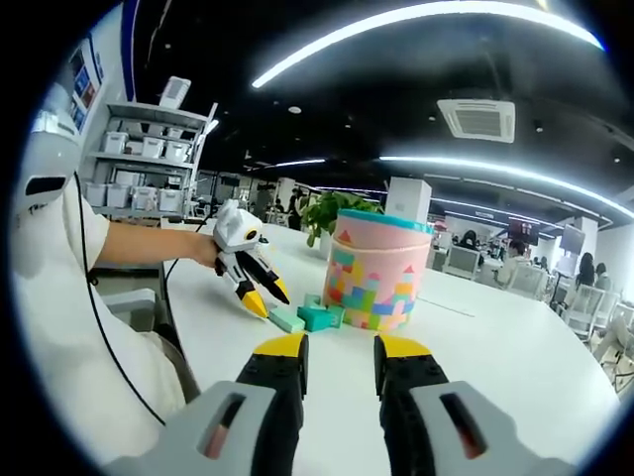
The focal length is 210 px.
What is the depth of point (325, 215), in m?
0.80
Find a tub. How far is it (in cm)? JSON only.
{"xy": [374, 273], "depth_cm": 33.9}
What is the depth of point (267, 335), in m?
0.28
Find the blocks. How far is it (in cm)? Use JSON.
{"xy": [309, 316], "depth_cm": 31.7}
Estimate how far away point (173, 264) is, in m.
0.43
